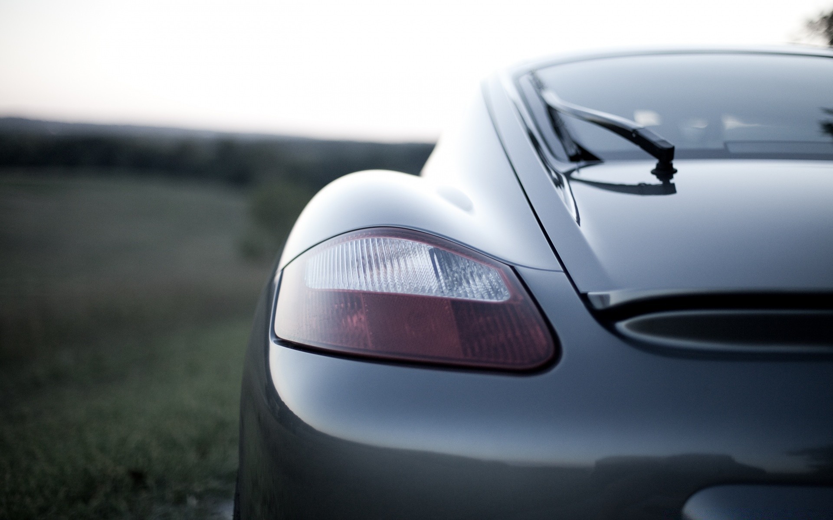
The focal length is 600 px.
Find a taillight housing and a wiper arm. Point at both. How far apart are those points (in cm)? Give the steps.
Taillight housing: at (411, 303), depth ≈ 80.3 cm
Wiper arm: at (621, 130), depth ≈ 114.8 cm
Gap in the image plane ≈ 50.4 cm
Depth gap = 114.8 − 80.3 = 34.5 cm
Distance = √(gap in the image plane² + depth gap²) = √(50.4² + 34.5²) = 61.1 cm
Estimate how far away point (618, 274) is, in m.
0.767
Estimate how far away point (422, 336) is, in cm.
76.9
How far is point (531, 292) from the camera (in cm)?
79.1
